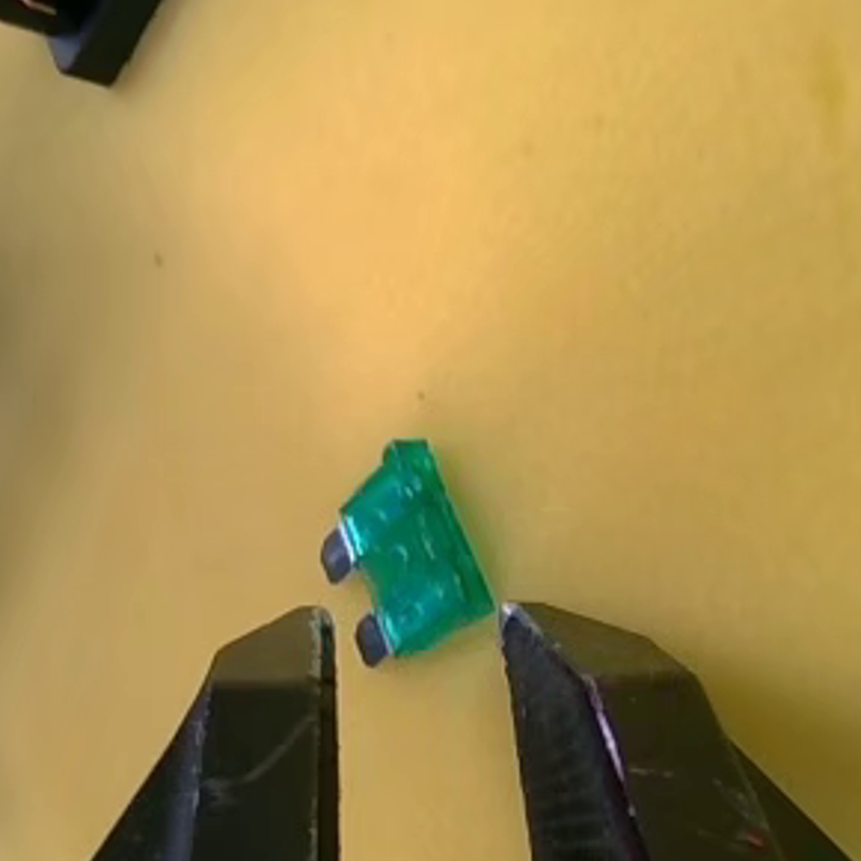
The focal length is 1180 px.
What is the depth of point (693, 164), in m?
0.09
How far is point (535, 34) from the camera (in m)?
0.10
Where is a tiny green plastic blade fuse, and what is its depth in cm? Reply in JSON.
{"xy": [417, 553], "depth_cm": 11.3}
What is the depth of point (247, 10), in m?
0.14
